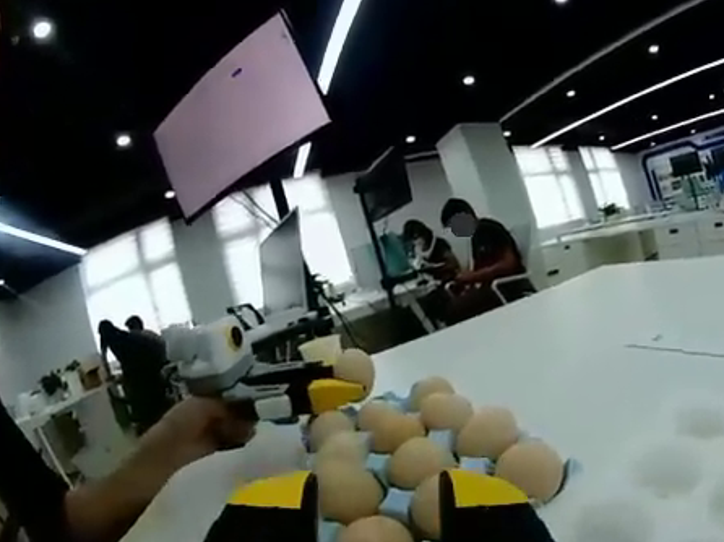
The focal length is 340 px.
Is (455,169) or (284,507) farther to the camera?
(455,169)

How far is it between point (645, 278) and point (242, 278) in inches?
180.75

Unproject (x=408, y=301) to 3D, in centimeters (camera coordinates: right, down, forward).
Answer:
(29.9, 19.3, 220.0)

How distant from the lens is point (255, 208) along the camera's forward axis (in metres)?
4.52

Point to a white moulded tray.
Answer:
(713, 479)

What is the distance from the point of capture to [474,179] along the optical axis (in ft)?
13.40

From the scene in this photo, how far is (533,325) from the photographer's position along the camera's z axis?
1.828 feet

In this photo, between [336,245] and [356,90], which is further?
[336,245]

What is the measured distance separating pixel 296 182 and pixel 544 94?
3.71 metres

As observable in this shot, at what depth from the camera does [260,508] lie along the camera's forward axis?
69mm

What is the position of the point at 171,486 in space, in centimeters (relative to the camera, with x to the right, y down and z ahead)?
(-23.6, 24.9, 30.5)

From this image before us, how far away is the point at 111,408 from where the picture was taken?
7.856ft

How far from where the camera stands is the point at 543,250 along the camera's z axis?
3.21 m

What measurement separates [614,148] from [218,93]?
7378 mm

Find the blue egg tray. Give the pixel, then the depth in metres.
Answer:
(564,486), 0.128 metres

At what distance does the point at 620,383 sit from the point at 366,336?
6.817ft

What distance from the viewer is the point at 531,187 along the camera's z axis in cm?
512.2

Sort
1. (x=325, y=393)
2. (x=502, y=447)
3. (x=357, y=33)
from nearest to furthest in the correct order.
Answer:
(x=502, y=447) → (x=325, y=393) → (x=357, y=33)

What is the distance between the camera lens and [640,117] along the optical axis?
4220mm
